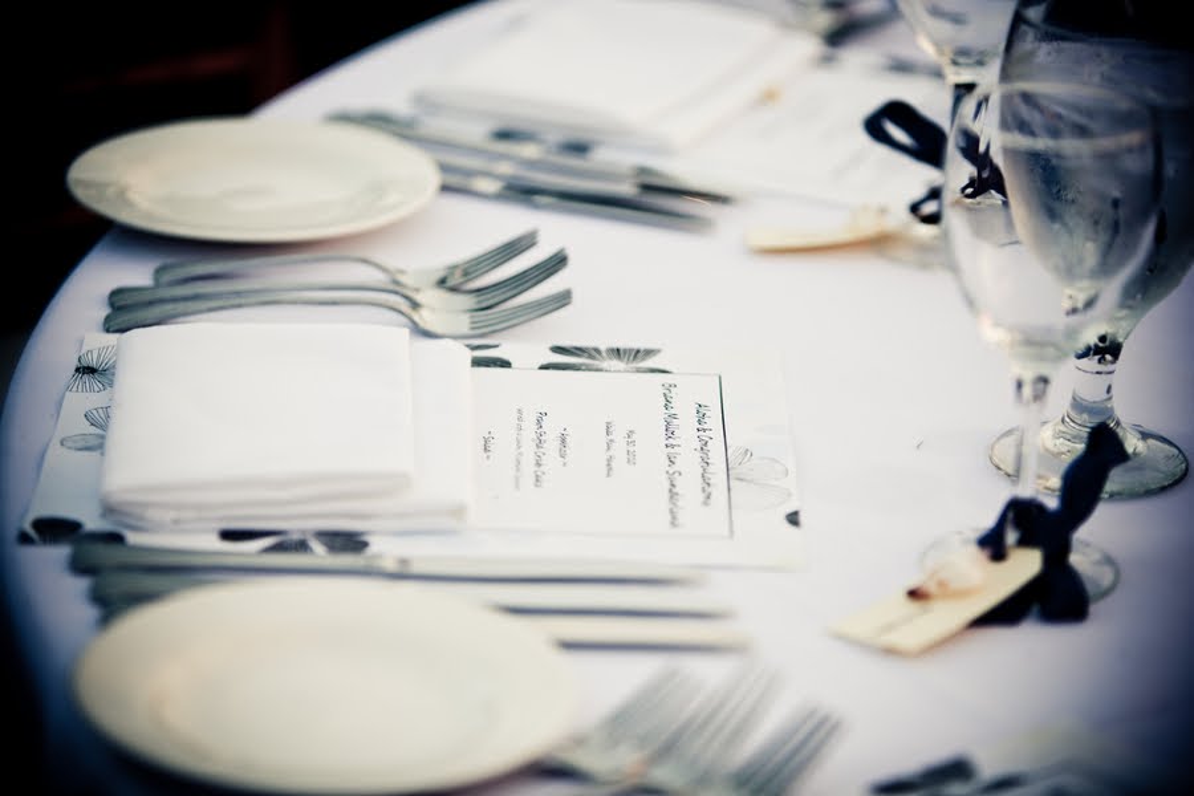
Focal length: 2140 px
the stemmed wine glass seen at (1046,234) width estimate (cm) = 7.1
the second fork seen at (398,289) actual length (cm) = 20.2
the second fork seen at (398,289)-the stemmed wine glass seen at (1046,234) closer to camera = stemmed wine glass
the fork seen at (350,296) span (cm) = 19.6
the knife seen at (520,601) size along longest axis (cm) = 22.4
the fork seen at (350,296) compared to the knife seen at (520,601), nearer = knife
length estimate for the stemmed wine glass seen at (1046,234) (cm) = 17.8
